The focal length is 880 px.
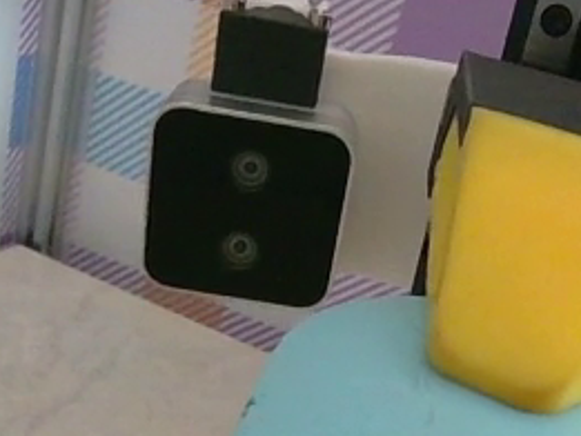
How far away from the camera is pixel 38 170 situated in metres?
0.856

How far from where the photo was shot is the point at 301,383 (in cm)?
9.1

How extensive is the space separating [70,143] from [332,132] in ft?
2.349

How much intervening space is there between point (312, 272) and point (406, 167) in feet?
0.108

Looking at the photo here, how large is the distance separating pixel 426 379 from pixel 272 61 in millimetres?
107

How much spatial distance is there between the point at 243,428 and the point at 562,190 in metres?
0.046

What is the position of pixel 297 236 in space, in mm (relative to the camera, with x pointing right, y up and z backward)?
(2, -4, -185)

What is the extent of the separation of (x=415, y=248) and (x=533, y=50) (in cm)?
5.6

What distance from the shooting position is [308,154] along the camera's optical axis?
0.180 m

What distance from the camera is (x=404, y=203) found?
20.0 centimetres

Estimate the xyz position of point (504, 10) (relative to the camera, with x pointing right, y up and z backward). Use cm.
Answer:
(16.7, 16.1, -69.5)

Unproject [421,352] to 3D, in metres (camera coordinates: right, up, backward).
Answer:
(0.015, -0.015, -0.096)

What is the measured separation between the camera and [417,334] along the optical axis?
0.326 ft

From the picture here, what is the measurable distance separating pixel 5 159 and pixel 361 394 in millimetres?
793

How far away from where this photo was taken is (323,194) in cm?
18.2

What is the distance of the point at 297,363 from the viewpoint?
95 mm

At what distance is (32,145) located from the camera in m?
0.849

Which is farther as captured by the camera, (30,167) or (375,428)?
(30,167)

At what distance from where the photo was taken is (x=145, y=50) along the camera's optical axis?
2.691 feet

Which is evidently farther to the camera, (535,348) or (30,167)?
(30,167)
